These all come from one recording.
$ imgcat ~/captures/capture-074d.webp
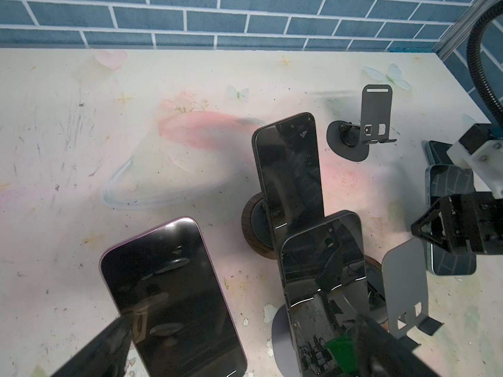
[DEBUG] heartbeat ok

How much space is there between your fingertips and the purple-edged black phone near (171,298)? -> about 3.7 inches
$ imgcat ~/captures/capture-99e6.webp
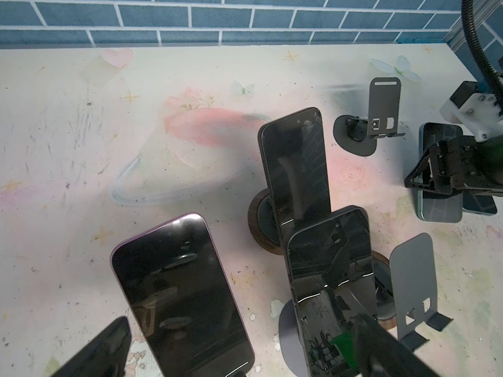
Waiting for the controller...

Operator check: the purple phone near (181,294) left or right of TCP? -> left
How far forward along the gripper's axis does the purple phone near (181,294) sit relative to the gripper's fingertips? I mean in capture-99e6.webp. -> about 2.4 inches
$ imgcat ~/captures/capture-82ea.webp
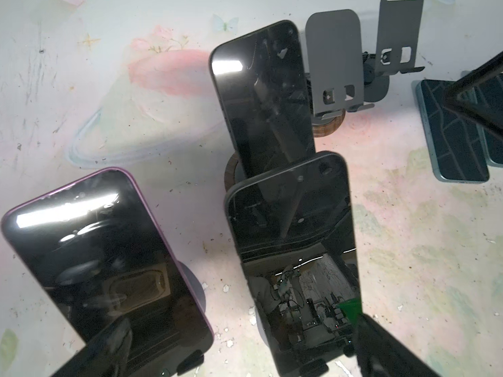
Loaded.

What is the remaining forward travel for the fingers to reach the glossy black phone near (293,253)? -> about 1.6 inches
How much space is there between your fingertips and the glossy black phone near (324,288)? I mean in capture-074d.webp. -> about 4.0 inches
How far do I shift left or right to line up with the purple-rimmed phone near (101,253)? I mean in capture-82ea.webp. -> left: 3.3 inches
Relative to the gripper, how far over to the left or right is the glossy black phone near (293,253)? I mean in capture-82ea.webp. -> right: 1.2 inches
